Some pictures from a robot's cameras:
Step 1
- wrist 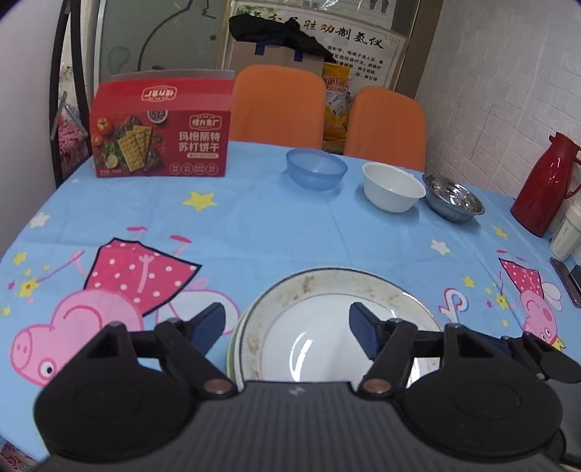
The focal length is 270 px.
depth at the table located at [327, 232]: 34.9 cm
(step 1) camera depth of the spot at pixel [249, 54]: 95.8 cm
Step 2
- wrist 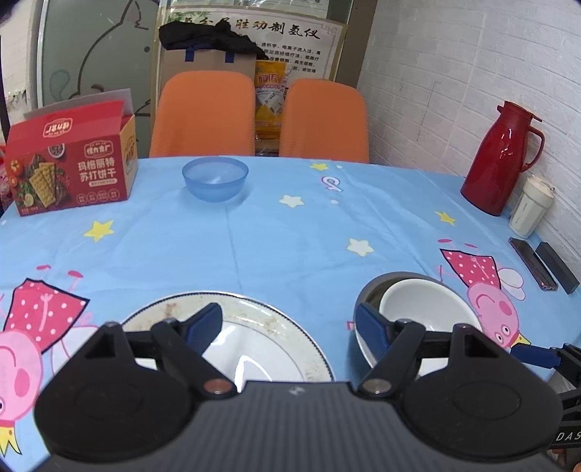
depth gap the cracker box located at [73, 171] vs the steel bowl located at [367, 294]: 4.5 cm
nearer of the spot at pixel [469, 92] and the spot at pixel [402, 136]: The spot at pixel [469, 92]
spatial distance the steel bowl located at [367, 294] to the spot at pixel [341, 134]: 89.9 cm
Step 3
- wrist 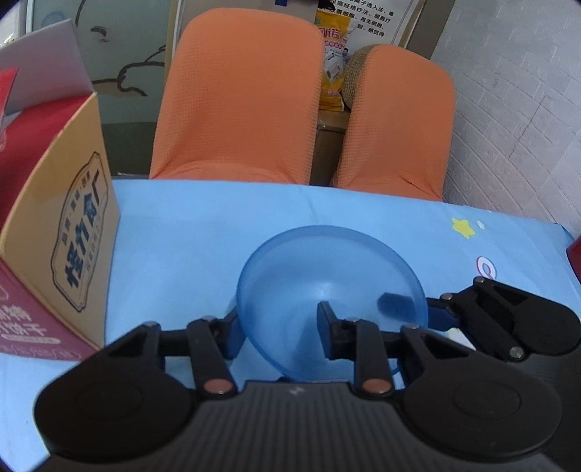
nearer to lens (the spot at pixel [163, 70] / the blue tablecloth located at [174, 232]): The blue tablecloth located at [174, 232]
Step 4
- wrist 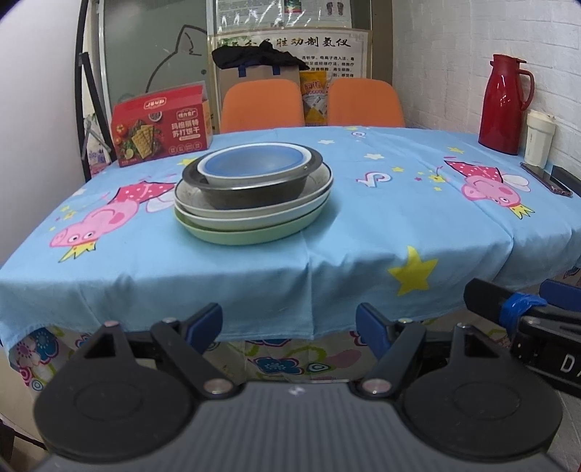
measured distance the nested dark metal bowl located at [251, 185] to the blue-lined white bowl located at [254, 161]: 9.1 cm
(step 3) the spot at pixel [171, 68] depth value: 47.0 cm
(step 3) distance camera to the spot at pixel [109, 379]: 5.2 cm
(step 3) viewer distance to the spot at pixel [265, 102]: 54.3 cm
